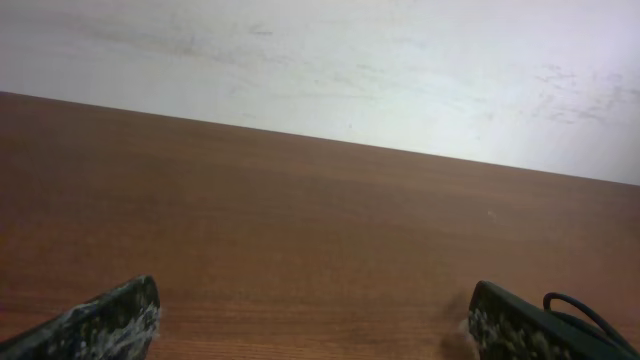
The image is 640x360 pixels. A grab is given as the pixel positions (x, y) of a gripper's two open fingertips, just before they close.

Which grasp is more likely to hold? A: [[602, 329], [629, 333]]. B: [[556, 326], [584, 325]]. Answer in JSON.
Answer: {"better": "B", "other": "misses"}

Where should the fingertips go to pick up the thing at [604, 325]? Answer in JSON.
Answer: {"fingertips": [[551, 319], [581, 324]]}

